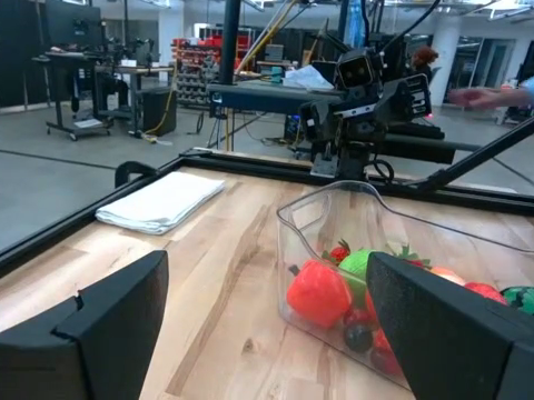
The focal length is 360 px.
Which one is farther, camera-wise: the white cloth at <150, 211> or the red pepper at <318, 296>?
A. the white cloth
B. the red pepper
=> A.
